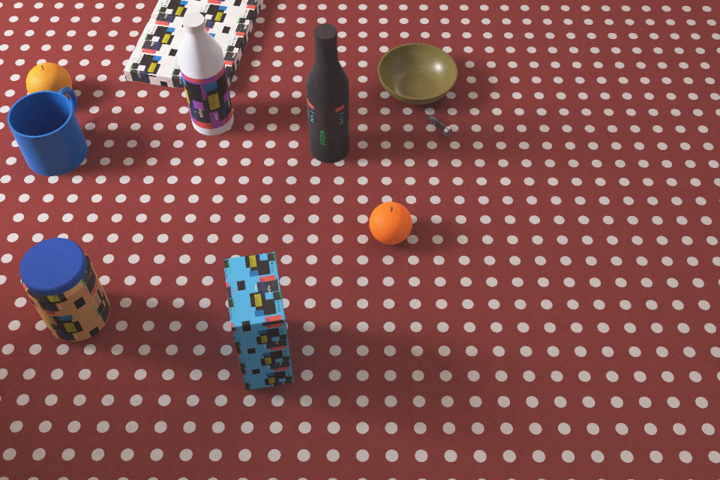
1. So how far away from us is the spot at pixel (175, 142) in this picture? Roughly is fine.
132cm.
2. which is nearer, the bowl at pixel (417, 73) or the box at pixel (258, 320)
The box.
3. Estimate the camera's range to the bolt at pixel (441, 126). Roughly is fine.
133cm.
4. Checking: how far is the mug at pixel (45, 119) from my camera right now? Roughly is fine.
130cm.
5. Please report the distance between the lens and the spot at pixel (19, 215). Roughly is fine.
124cm.
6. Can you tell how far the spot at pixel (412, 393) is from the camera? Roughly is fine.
108cm.
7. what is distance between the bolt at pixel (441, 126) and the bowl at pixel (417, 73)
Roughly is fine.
13cm.
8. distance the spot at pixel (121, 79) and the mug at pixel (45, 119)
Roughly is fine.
15cm.
